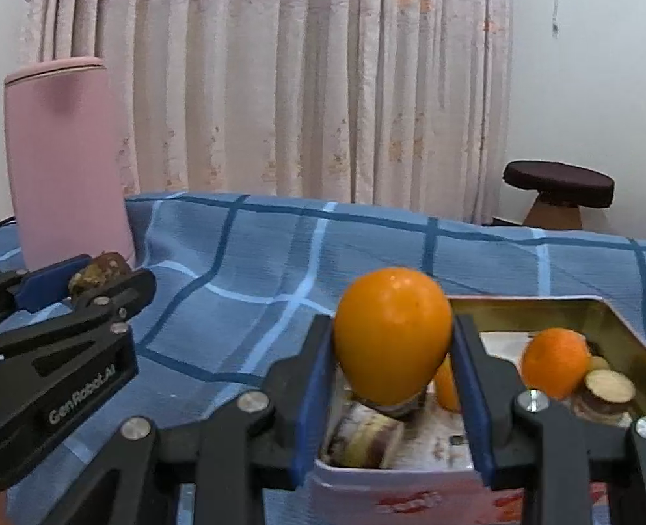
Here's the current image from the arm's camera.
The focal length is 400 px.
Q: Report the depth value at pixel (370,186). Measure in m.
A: Around 1.612 m
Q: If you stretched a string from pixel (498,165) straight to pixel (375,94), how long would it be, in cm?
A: Around 127.3 cm
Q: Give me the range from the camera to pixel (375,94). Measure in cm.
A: Around 148.5 cm
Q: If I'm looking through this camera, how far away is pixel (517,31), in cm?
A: Around 201.9 cm
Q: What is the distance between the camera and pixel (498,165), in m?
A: Around 2.348 m
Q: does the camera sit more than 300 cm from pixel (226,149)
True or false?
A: False
